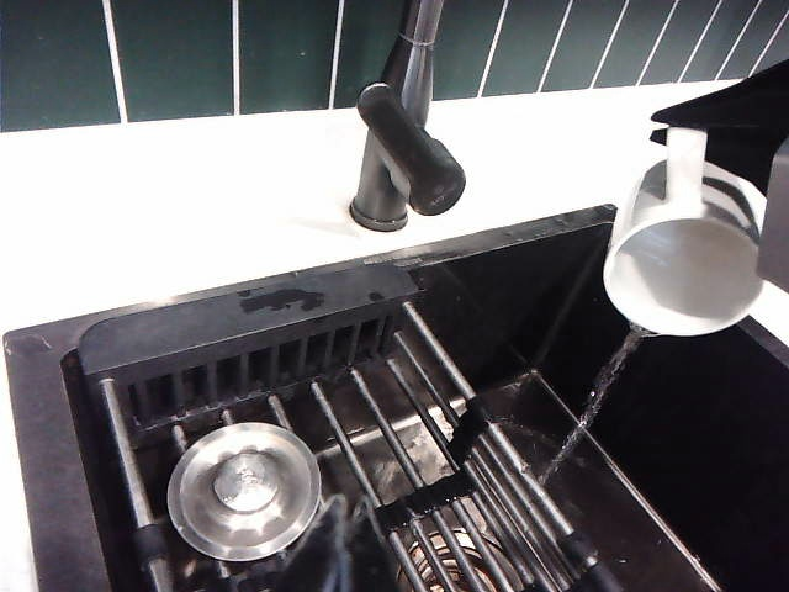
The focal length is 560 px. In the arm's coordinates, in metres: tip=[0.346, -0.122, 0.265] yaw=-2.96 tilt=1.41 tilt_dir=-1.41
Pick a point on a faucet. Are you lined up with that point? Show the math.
Faucet: pixel (409, 169)
Going straight down, the gripper lands: below the image
Offset right in the image ≈ 0.017 m
Offset up in the image ≈ 0.273 m
Image right, in the arm's axes = (cos(yaw), sin(yaw)) = (cos(-2.96), sin(-2.96)) = (-0.984, -0.181)
Image up, in the arm's axes = (-sin(yaw), cos(yaw)) = (0.181, -0.984)
Move = offset right × image right + offset up × image up = 0.017 × (-0.984, -0.181) + 0.273 × (0.181, -0.984) = (0.033, -0.272) m
New position = tip + move = (0.346, -0.122) + (0.033, -0.272) = (0.379, -0.394) m
Length of the move = √(0.033² + (-0.272)²) = 0.274 m
Lined up (within 0.02 m)? 0.274 ≥ 0.02, so no
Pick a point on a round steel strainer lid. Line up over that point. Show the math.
Round steel strainer lid: pixel (244, 486)
Going straight down, the gripper lands: below the image
Offset right in the image ≈ -0.059 m
Offset up in the image ≈ 0.135 m
Image right, in the arm's axes = (cos(yaw), sin(yaw)) = (cos(-2.96), sin(-2.96)) = (-0.984, -0.181)
Image up, in the arm's axes = (-sin(yaw), cos(yaw)) = (0.181, -0.984)
Move = offset right × image right + offset up × image up = -0.059 × (-0.984, -0.181) + 0.135 × (0.181, -0.984) = (0.082, -0.122) m
New position = tip + move = (0.346, -0.122) + (0.082, -0.122) = (0.428, -0.244) m
Length of the move = √(0.082² + (-0.122)²) = 0.147 m
Already lined up (within 0.02 m)? 0.147 ≥ 0.02, so no
